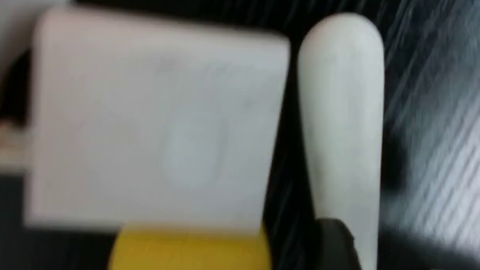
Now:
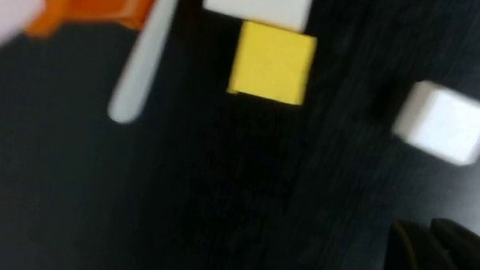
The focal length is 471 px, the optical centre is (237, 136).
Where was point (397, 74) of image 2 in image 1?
[405, 250]
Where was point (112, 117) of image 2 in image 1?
out of view
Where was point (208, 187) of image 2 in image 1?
out of view
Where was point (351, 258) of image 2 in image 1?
out of view
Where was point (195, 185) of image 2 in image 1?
out of view
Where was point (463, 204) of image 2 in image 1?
out of view
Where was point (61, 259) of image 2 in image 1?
out of view
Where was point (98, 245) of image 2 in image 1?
out of view
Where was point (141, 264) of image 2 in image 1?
out of view
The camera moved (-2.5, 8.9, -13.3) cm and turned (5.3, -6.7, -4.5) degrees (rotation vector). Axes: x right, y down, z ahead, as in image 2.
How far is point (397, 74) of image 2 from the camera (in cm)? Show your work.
Same point in image 1: (405, 250)
Lens distortion: small
Corrected for the turn = (405, 250) rotated by (-5.3, 6.7, 4.5) degrees = (464, 321)
Disparity in y = 321 − 74 = 247 px
Pixels from centre = 321 − 136 = 185 px
Depth = (focal length × move down − pixels from centre × move ahead) ÷ disparity = (471 × 8.9 − 185 × (-13.3)) ÷ 247 = (4191.9 − (-2460.5)) ÷ 247 = 6652.4 ÷ 247 = 26.9 cm
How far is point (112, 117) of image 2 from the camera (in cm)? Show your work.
Same point in image 1: out of view, so can't triangulate
Depth by eye ≈ 28.9 cm
